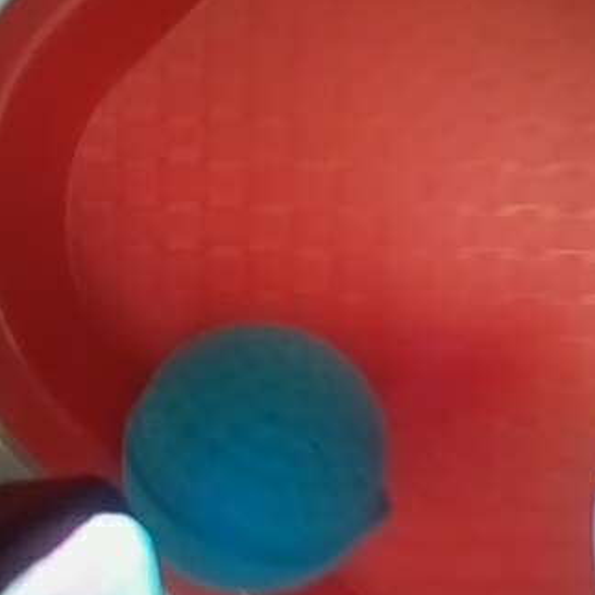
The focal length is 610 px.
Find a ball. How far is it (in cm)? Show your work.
Position in the image: (259, 459)
Edge pixels: (255, 326), (255, 592)
Size in pixels = 592 - 326 = 266 px
True size ≈ 3.6 cm
Depth = focal length · true size / size in pixels = 610 · 3.6 / 266 = 8.3 cm
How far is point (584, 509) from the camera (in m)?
0.117
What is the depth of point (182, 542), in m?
0.078
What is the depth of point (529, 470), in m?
0.116
